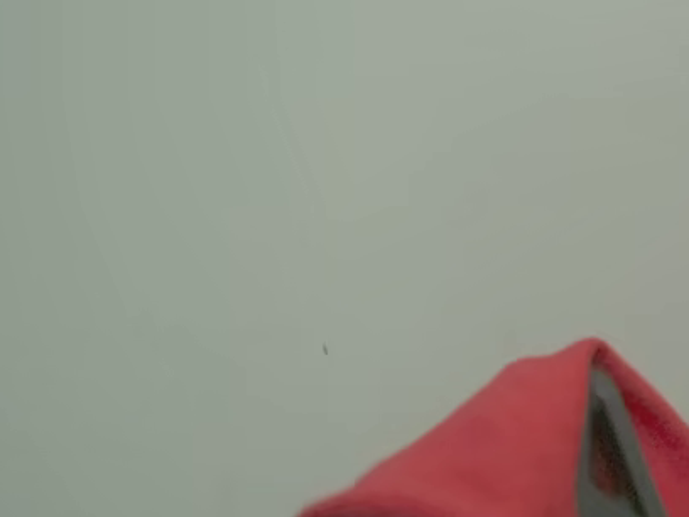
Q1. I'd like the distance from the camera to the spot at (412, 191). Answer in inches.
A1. 28.0 inches

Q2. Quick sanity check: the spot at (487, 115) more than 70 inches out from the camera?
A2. No

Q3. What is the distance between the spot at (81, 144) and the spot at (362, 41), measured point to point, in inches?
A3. 9.0 inches

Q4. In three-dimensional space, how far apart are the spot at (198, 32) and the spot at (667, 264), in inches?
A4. 17.0 inches

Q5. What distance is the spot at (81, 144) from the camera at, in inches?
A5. 27.9 inches

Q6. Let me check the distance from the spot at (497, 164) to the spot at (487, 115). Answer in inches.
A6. 1.6 inches

